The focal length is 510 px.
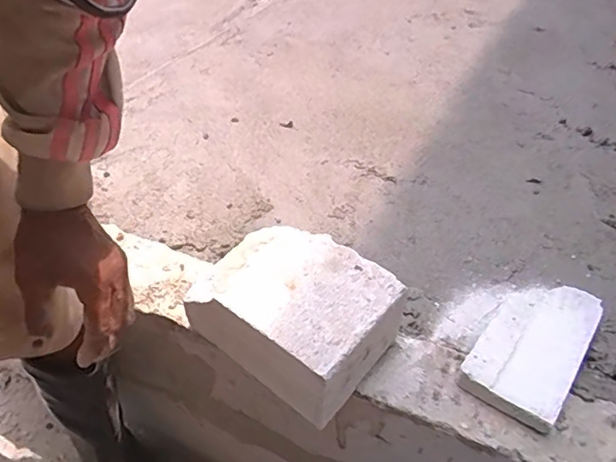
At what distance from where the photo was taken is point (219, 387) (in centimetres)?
68.0

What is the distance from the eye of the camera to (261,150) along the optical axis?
35.99 inches

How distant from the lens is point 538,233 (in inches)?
30.46

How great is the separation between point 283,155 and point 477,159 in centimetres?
34.5

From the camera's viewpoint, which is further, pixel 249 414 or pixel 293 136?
pixel 293 136

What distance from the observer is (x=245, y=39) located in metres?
1.29

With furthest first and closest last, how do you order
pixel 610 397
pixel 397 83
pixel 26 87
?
pixel 397 83 → pixel 610 397 → pixel 26 87

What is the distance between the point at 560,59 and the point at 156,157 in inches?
40.42

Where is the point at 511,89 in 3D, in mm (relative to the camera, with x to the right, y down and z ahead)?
(448, -313, 1134)

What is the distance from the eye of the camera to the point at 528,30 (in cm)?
141.0

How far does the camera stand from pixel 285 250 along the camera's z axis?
55.4cm

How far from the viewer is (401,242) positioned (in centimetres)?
73.6

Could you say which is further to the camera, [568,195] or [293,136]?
[293,136]

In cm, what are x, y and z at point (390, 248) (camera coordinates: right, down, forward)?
(11.7, 2.5, 72.6)

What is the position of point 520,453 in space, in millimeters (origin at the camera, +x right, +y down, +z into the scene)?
(209, 218, 506)

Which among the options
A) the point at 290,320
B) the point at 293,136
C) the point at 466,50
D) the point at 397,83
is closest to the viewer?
the point at 290,320

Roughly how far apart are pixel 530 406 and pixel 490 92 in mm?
786

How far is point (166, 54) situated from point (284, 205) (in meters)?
0.68

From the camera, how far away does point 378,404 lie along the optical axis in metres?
0.55

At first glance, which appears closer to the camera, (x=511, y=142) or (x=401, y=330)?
(x=401, y=330)

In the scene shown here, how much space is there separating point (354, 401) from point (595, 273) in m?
0.39

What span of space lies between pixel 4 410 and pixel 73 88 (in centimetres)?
82.7

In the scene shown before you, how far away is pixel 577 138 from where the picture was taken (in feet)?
3.22
